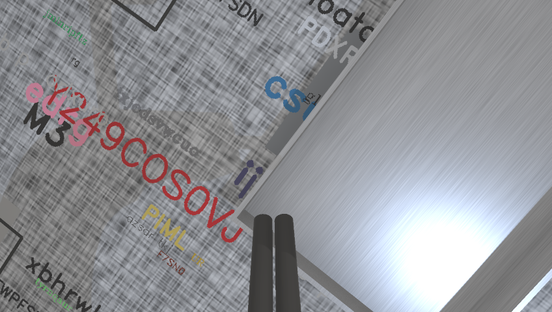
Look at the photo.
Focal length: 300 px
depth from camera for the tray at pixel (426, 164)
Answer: Roughly 230mm
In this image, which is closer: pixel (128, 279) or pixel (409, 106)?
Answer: Pixel (409, 106)
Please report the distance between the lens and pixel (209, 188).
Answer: Roughly 254mm
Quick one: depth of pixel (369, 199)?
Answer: Roughly 236mm
